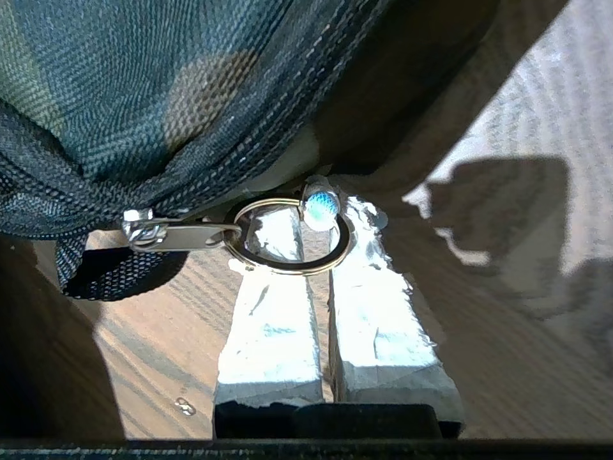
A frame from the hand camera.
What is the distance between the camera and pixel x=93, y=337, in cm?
31.1cm from the camera.
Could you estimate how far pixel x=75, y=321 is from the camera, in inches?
Depth: 12.3in.
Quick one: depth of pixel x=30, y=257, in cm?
It's 31.4cm away.
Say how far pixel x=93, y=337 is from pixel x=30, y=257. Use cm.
About 8.2cm.
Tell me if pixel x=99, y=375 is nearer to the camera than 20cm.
No.
